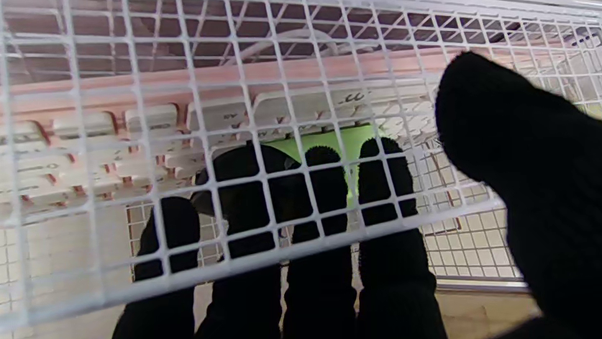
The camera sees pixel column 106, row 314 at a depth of 308 mm.
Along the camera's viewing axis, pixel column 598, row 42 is 206 mm out.
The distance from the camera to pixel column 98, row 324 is 304 mm.
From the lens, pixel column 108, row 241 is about 317 mm away.
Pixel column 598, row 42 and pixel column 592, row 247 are 219 mm apart.
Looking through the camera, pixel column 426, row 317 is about 107 mm away.
